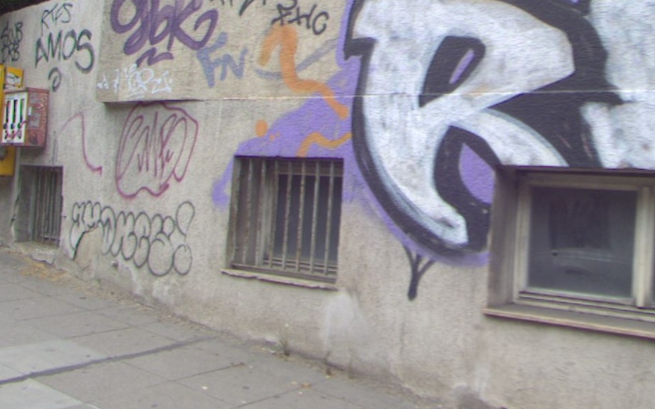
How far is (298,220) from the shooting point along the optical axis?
525cm

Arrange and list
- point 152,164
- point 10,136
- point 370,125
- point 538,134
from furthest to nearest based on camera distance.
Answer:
point 10,136 → point 152,164 → point 370,125 → point 538,134

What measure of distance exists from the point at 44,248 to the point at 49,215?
1.35 ft

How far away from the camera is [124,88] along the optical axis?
19.6 feet

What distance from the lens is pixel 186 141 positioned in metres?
5.59

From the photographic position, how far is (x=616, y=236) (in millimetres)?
3822

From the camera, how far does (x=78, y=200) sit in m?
6.58

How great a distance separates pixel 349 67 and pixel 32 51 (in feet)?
13.6

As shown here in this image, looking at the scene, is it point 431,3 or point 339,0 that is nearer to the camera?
point 431,3

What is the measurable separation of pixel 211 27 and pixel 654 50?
321 centimetres

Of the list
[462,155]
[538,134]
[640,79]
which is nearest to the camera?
[640,79]

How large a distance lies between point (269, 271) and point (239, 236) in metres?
0.33

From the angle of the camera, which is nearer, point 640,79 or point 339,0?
point 640,79

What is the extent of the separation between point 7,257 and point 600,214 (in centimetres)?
558

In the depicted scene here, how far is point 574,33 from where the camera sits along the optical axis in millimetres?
3738

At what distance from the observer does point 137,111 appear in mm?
5958

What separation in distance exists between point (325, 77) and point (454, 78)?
970 mm

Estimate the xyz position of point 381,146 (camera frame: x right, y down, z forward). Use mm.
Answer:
(332, -339, 4442)

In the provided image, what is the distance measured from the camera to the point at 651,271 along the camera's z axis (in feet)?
12.2

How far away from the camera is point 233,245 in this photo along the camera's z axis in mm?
5251

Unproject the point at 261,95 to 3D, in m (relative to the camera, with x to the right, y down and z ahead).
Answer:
(-0.44, -0.72, 5.13)

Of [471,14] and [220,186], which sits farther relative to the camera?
[220,186]

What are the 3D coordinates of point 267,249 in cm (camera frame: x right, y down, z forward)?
(-41, 31, 540)
